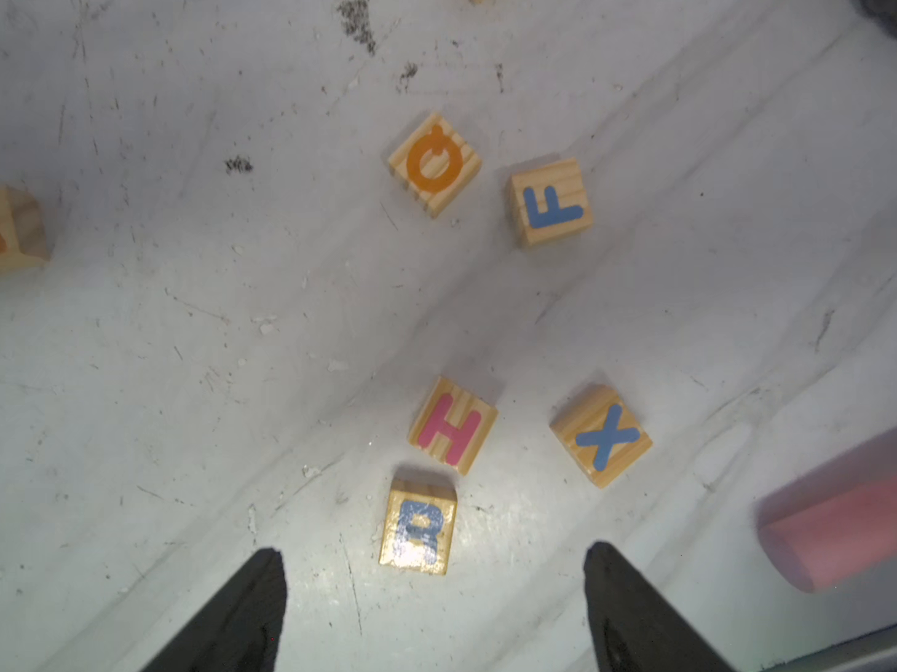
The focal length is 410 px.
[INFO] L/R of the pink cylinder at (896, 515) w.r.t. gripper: Right
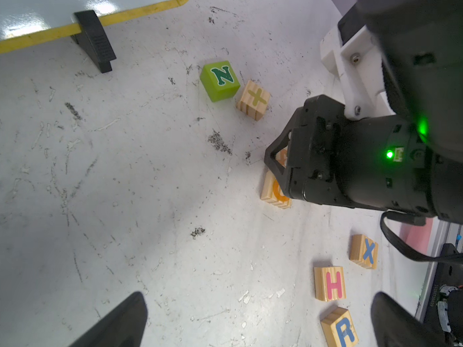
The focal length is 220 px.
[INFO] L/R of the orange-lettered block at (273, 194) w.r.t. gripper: Right
